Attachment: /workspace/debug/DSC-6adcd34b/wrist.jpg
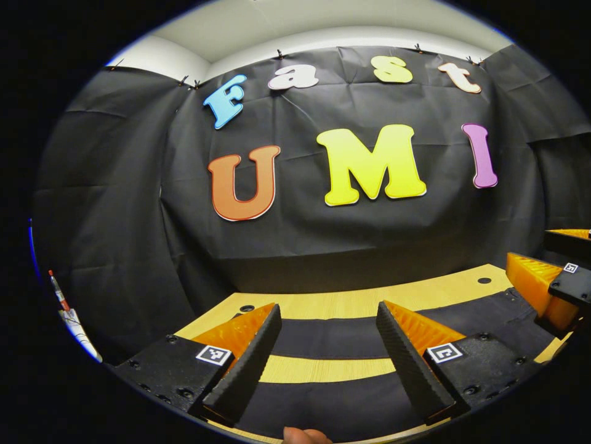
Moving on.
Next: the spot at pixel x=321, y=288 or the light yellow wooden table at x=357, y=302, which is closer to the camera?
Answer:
The light yellow wooden table at x=357, y=302 is nearer.
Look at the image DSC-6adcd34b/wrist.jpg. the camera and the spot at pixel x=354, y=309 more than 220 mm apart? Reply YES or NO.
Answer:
YES.
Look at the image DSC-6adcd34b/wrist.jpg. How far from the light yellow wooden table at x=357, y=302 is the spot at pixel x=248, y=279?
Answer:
Estimated: 396 mm.
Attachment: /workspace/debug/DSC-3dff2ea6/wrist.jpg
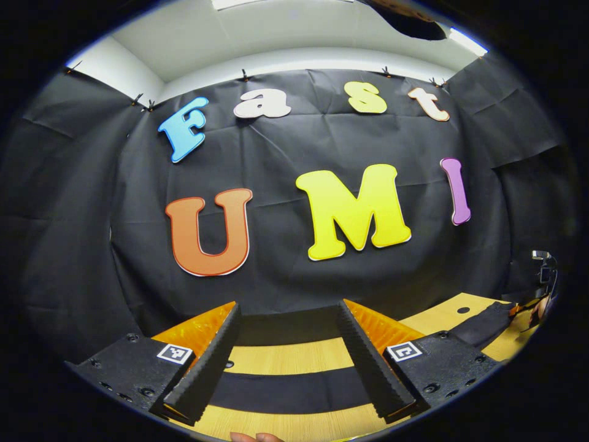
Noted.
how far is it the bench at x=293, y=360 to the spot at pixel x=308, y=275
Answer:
I get 301 mm.
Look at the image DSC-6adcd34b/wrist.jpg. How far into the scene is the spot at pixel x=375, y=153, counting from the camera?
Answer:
538 mm or so.
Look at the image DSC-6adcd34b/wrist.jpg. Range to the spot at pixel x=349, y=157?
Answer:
Its depth is about 561 mm.
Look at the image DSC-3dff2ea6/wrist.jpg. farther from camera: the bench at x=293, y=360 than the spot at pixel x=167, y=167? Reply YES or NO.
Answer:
NO.
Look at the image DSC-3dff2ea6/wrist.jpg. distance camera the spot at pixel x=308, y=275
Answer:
Around 512 mm.
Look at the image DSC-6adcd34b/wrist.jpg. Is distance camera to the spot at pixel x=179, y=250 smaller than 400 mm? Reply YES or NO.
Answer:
NO.
